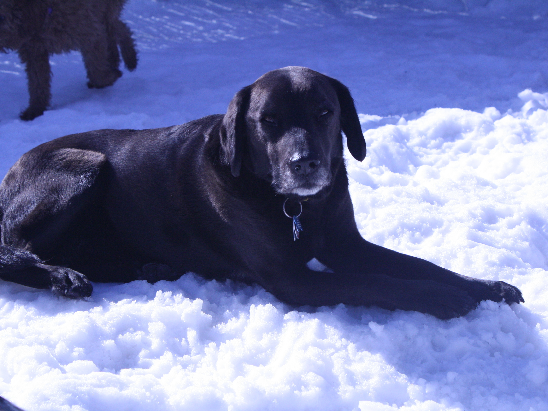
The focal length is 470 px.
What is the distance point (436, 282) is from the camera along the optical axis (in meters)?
2.26

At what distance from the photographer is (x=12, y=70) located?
6.12 metres

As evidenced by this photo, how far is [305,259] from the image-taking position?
2412 millimetres

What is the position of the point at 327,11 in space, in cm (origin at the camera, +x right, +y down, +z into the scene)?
(93, -340, 820)

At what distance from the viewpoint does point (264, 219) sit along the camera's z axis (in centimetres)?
240

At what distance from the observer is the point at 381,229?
3.00 metres

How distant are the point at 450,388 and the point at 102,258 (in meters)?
2.02

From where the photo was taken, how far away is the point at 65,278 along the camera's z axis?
97.8 inches

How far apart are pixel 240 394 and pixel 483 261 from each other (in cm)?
160

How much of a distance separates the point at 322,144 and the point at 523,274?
136 cm

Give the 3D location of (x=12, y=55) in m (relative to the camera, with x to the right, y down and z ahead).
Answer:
(-3.54, -2.03, 6.41)

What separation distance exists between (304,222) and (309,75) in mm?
755

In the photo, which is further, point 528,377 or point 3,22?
point 3,22

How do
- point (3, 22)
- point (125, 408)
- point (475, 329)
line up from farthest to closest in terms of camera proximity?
point (3, 22), point (475, 329), point (125, 408)

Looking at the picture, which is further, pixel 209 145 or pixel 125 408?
pixel 209 145

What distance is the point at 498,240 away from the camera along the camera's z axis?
283 cm

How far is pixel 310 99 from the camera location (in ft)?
7.53

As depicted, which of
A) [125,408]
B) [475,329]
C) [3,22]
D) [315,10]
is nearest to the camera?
[125,408]

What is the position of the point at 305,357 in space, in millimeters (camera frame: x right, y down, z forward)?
(132, 635, 1956)

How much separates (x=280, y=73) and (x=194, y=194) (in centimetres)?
82

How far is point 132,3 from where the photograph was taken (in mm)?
8193

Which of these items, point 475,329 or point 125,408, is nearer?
point 125,408

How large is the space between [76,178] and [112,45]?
3438 millimetres
